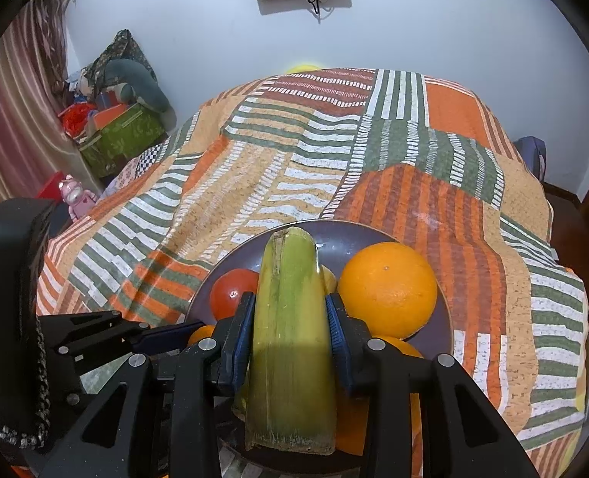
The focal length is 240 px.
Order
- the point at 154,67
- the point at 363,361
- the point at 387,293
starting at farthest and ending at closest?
the point at 154,67, the point at 387,293, the point at 363,361

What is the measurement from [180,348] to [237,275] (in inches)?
2.63

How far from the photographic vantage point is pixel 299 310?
9.2 cm

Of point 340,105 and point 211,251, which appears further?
point 340,105

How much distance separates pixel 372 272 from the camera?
12.9 centimetres

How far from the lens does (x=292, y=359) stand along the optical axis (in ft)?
0.251

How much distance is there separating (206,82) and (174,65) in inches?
9.82

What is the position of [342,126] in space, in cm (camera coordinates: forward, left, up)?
(30.9, -6.9, 16.1)

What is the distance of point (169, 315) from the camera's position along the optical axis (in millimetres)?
178

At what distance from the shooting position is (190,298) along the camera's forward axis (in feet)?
0.608

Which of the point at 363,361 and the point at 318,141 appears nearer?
the point at 363,361

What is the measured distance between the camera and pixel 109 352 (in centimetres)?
9.7

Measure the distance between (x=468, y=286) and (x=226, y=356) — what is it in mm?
177

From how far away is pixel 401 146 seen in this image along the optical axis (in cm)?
26.0

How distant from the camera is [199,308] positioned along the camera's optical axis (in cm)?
17.2

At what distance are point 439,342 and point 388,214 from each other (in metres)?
0.133

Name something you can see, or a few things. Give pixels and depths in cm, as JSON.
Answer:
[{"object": "yellow-green cut stalk", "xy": [292, 334], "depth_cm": 8.4}, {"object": "large orange", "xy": [388, 290], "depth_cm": 12.0}]

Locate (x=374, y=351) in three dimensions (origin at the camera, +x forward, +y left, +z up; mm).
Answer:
(71, -27, -38)
